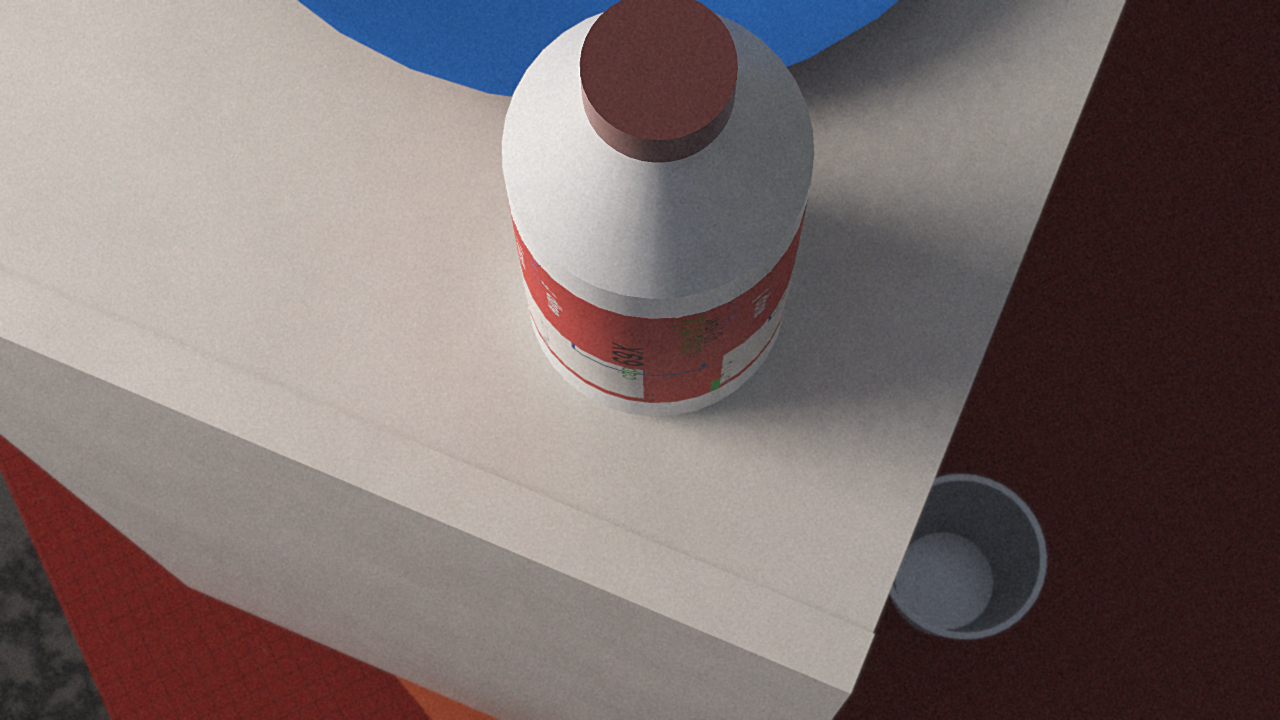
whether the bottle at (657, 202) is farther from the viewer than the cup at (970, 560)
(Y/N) N
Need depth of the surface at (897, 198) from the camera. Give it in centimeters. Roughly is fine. Approximately 61 cm.
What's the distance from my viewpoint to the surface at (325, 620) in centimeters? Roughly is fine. About 102 cm.
